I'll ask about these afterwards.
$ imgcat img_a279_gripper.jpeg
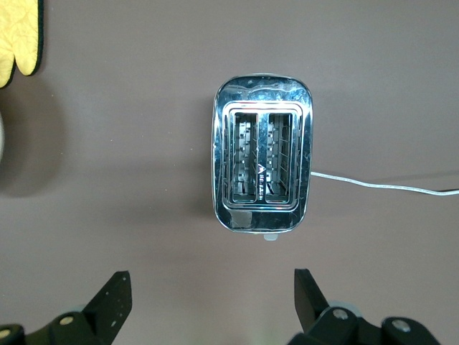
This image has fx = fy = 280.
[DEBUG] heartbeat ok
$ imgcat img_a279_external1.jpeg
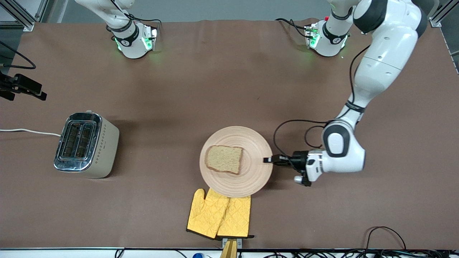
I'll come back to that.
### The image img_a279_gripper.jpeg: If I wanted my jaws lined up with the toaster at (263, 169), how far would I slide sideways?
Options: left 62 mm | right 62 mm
right 62 mm

